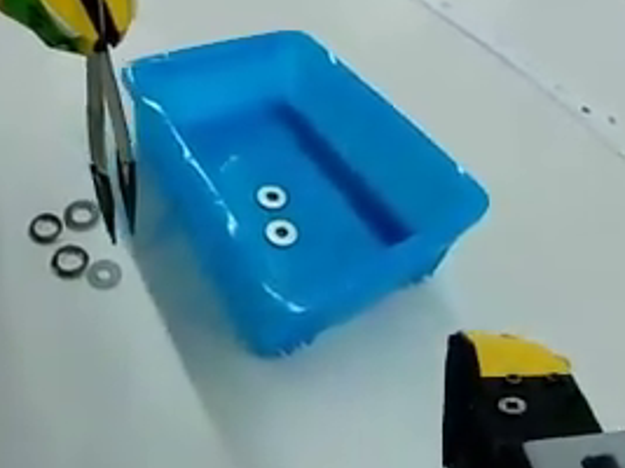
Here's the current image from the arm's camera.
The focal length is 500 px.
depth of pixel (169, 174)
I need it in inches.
9.3 in.
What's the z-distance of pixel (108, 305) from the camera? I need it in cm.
20.8 cm.
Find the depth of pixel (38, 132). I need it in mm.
264 mm.
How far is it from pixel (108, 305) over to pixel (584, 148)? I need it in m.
0.376 m.
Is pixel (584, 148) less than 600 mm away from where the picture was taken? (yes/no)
Yes.
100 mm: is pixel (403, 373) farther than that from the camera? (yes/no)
Yes.
